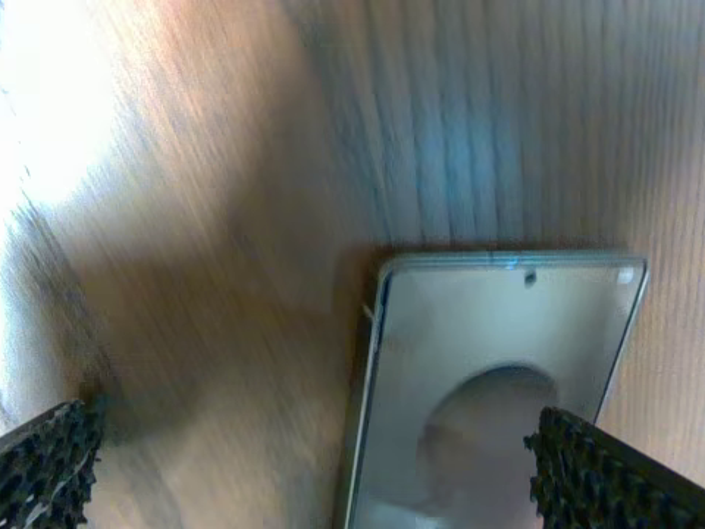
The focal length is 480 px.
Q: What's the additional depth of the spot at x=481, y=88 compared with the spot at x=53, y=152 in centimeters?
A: 2.7
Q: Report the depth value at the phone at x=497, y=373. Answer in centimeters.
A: 13.7
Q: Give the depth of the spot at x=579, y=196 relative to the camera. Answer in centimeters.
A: 12.6
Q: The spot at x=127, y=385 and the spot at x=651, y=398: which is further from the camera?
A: spot at x=651, y=398
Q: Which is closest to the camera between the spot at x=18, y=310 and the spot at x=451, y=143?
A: spot at x=18, y=310
